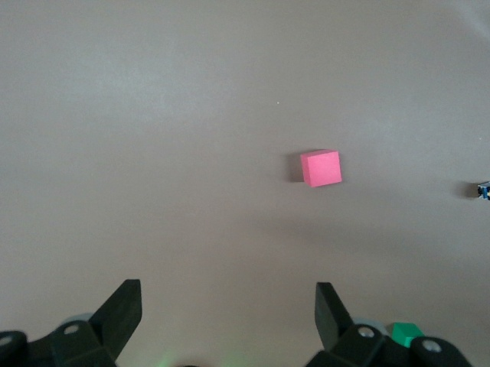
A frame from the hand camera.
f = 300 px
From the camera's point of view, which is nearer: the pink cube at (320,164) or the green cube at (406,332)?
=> pink cube
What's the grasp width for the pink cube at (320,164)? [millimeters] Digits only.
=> 69
